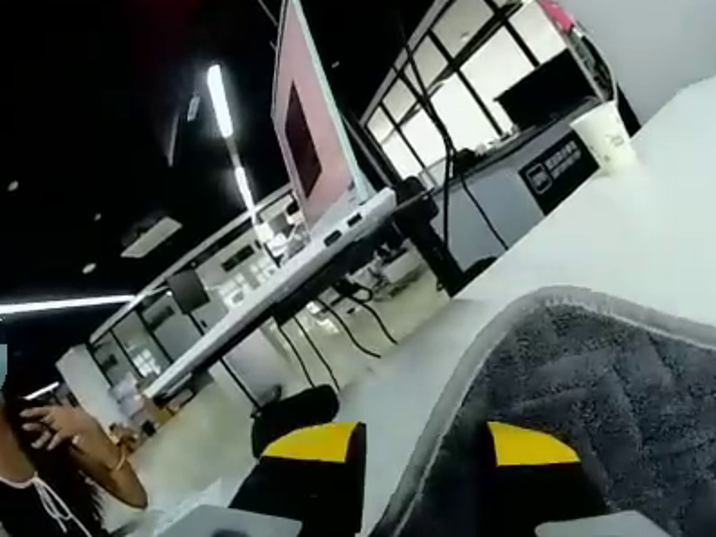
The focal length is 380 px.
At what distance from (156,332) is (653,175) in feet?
22.250

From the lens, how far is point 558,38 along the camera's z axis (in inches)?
99.22

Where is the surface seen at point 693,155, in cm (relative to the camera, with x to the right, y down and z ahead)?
(33.9, -11.5, 26.3)

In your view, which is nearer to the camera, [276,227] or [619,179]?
[619,179]

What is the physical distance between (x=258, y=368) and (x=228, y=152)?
2.627 metres

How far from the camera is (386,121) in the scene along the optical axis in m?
5.480

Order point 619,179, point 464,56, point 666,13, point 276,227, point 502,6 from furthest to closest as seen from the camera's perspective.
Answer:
point 276,227 → point 464,56 → point 502,6 → point 666,13 → point 619,179

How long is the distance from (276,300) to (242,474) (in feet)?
0.602

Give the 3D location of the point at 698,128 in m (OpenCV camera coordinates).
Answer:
(0.417, -0.174, 0.305)

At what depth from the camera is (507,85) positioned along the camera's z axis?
11.102 ft

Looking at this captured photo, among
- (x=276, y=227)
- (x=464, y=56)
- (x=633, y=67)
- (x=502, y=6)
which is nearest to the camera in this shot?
(x=633, y=67)

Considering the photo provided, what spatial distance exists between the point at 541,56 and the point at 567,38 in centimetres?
122.0

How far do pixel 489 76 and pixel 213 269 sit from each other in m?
4.937

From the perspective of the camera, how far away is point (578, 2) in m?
1.607

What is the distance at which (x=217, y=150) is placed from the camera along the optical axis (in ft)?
13.921

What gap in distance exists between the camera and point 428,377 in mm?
275

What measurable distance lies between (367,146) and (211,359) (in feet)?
1.090

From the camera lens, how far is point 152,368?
5.741 metres

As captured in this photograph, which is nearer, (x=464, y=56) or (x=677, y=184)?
(x=677, y=184)

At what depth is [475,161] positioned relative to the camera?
2.426 m

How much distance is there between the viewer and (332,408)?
325 mm

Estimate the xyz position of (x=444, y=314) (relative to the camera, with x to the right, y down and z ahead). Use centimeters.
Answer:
(8.7, 4.7, 37.5)

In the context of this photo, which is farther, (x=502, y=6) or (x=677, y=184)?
(x=502, y=6)
